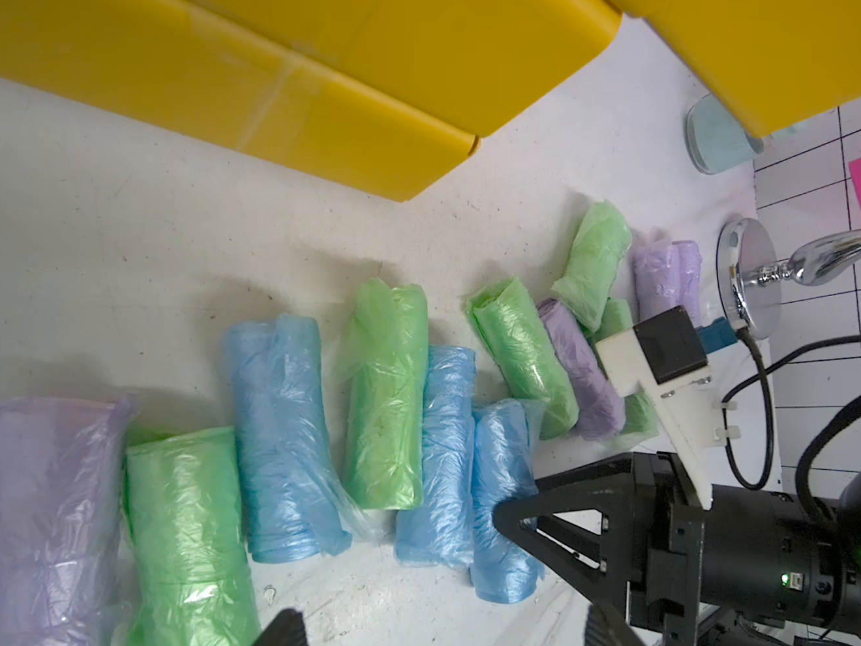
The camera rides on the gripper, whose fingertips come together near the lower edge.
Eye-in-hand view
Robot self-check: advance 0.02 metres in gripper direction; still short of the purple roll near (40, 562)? yes
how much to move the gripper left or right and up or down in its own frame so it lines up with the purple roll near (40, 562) The gripper should go 0.125 metres to the left and 0.025 metres down.
